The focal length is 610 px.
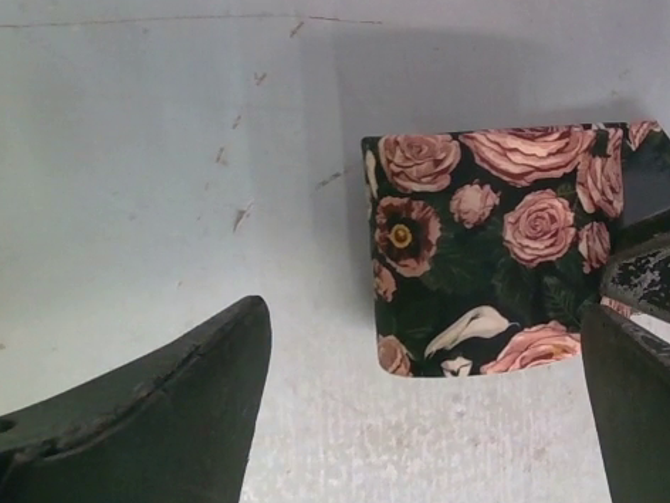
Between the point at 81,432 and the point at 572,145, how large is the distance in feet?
0.426

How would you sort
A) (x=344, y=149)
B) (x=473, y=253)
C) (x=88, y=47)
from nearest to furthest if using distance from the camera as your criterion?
1. (x=473, y=253)
2. (x=88, y=47)
3. (x=344, y=149)

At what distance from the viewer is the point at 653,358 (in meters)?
0.096

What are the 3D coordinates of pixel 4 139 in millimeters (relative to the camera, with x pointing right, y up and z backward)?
(-87, 30, -179)

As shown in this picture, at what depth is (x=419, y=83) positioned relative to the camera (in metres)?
0.205

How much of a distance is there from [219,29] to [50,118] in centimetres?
5.3

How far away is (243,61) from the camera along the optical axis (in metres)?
0.191

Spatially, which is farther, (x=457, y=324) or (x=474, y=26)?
(x=474, y=26)

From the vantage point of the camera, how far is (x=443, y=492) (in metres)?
0.226

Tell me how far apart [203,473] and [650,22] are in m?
0.227

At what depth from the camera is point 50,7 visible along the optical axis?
0.581 ft

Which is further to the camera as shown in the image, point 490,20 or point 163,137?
point 490,20

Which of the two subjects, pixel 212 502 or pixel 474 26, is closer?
pixel 212 502

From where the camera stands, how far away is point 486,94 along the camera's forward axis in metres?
0.211

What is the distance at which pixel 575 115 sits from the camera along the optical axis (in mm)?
221

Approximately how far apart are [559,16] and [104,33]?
0.152 m

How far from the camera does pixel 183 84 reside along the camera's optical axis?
7.37 inches

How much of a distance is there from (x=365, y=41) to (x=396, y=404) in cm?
12.4

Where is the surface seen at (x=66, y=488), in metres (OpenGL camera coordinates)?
(-0.029, -0.026, -0.073)

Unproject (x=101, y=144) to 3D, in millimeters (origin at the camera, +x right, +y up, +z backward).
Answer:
(-65, 30, -184)

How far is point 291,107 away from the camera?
19.5cm

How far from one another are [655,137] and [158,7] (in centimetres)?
18.1

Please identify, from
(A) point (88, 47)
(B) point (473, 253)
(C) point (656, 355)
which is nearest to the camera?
(C) point (656, 355)
